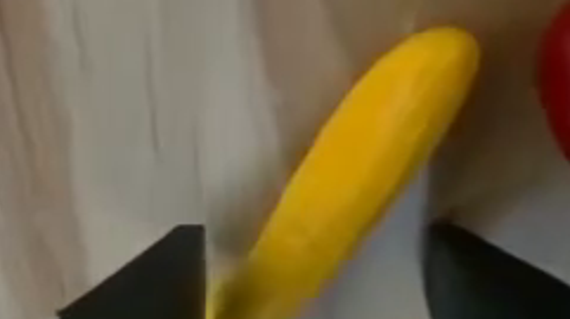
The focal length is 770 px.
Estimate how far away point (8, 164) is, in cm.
10.6
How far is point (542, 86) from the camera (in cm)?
8.7
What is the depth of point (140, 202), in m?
0.11
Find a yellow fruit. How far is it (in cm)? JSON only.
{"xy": [381, 131], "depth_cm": 8.8}
